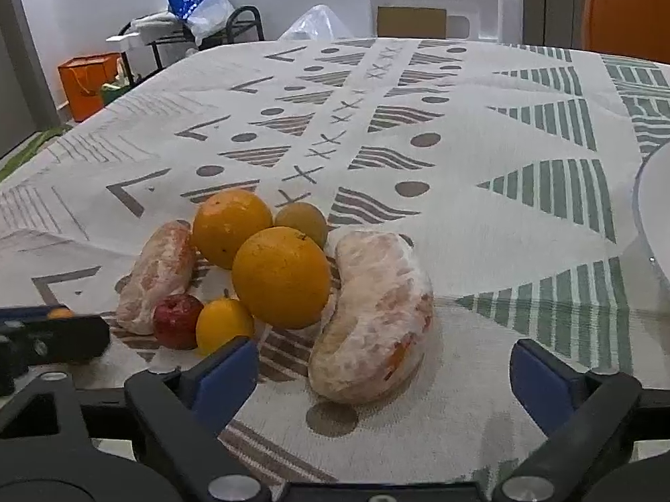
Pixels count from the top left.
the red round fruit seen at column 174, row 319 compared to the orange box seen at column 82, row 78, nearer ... the red round fruit
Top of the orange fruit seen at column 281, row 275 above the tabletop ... 34 millimeters
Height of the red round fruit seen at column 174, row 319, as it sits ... 18 millimeters
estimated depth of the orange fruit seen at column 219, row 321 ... 186 millimeters
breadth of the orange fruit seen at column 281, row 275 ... 41 millimeters
